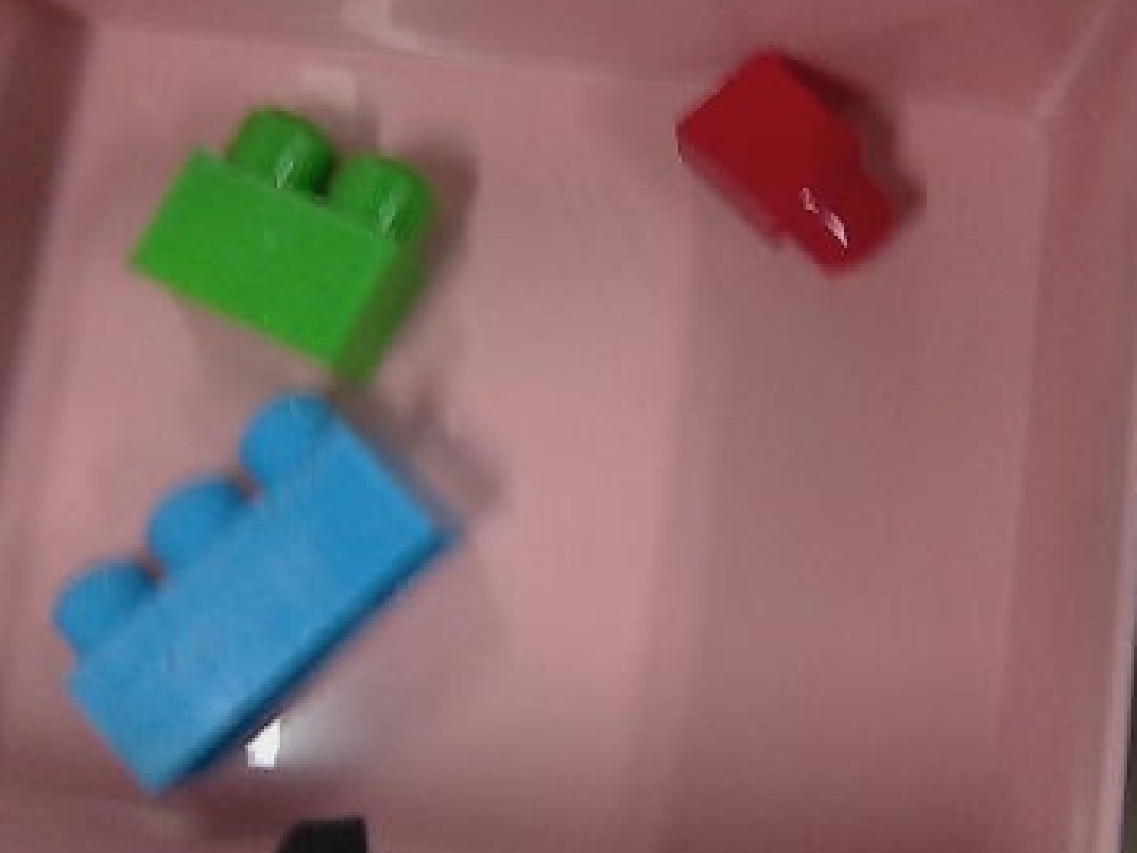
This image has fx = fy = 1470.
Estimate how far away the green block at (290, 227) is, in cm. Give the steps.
True size ≈ 6.9 cm
Edges: (181, 172), (414, 291)
Size in the image = √((414 − 181)² + (291 − 172)²) = 262 px
Depth = focal length × true size ÷ size in the image = 1470 × 6.9 ÷ 262 = 38.7 cm
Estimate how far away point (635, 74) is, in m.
0.423
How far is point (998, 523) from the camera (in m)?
0.393
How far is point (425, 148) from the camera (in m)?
0.424
